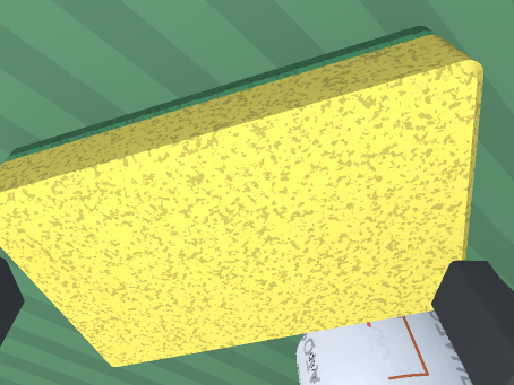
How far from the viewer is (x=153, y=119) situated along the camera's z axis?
0.304 feet

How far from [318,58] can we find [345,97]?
0.022 metres

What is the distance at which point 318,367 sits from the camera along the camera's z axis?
138 millimetres

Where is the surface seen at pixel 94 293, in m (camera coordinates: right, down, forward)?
(-0.043, 0.027, 0.102)

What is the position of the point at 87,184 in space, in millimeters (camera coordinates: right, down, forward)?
(-36, -2, 82)

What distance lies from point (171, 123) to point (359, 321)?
0.249ft

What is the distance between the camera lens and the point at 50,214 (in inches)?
3.38

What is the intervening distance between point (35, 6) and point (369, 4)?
0.072m

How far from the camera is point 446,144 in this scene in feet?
0.268

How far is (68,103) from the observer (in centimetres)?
9.8

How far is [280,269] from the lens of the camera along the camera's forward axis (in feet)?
0.328

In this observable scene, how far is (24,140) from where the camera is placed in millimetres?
103

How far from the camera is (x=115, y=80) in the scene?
0.096 metres

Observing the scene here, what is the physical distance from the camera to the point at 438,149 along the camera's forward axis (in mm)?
82

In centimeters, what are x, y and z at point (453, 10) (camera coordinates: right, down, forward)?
(4.3, -3.9, 9.3)
